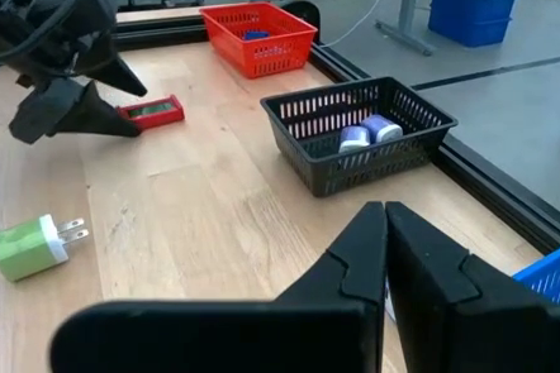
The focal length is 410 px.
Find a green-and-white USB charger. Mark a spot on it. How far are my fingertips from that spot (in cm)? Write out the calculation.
Where the fingertips would meet: pixel (382, 216), depth: about 10.9 cm
Green-and-white USB charger: pixel (29, 244), depth: about 26.0 cm
Ahead = object depth - fingertip depth = 26.0 - 10.9 = 15.1 cm
Right of the fingertips: about -21.1 cm
Down from the fingertips: about 4.4 cm
Straight-line distance = sqrt(ahead^2 + right^2 + down^2) = sqrt(15.1^2 + (-21.1)^2 + 4.4^2) = 26.3 cm
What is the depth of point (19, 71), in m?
0.349
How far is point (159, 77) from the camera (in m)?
0.522
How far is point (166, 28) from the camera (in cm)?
62.2
